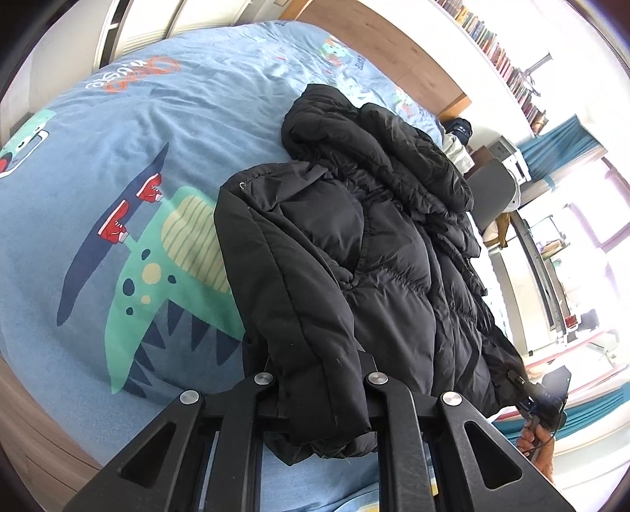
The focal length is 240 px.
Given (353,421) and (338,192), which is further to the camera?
(338,192)

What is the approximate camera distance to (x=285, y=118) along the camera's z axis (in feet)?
1.163

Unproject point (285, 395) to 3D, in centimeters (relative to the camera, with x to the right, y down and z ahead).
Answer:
(-1.1, 4.2, 7.2)

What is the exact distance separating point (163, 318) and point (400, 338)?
210 millimetres

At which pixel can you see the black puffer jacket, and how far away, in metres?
(354, 252), 0.240 metres

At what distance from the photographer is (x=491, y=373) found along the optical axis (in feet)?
1.028

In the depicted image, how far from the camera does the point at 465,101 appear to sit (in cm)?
133.3

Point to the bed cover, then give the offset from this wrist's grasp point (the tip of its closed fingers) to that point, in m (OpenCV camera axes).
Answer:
(130, 166), offset (-0.214, -0.151, 0.062)

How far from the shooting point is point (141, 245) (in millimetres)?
172

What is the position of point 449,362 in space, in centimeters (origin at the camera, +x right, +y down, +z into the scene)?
(15.3, 11.0, 24.0)

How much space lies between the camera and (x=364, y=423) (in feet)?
0.203

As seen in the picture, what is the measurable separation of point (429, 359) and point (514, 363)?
0.897 feet

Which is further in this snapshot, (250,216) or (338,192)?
(338,192)

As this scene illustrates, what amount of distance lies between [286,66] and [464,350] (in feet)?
2.672

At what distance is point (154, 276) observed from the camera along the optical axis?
0.556 feet

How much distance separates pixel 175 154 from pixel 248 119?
0.487 ft

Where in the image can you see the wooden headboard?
[378, 43]

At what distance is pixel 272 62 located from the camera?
19.49 inches

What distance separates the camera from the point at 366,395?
0.074 meters

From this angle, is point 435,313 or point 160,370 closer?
point 160,370
